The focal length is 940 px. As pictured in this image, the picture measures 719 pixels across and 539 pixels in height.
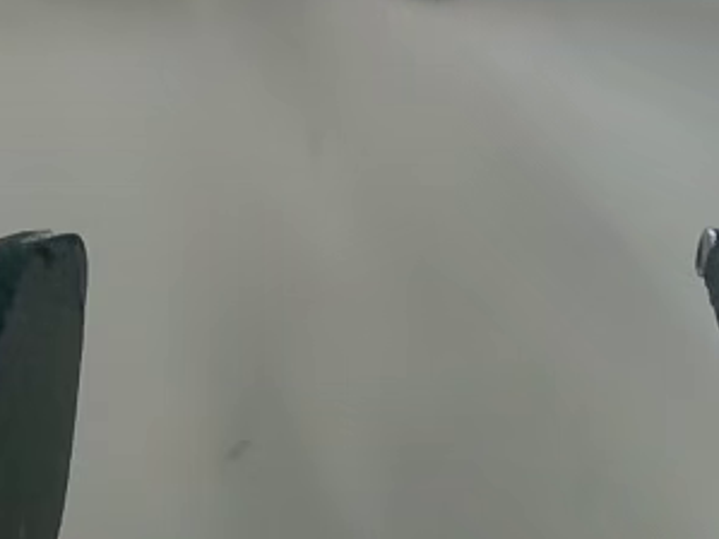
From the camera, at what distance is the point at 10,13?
0.873 ft

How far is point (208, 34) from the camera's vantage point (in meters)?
0.28

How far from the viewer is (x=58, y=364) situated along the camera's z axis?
8.8cm

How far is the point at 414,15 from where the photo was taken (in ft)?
1.02

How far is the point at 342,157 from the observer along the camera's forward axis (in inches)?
10.18

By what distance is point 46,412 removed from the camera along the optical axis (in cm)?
8.3

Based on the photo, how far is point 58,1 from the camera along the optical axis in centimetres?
27.5
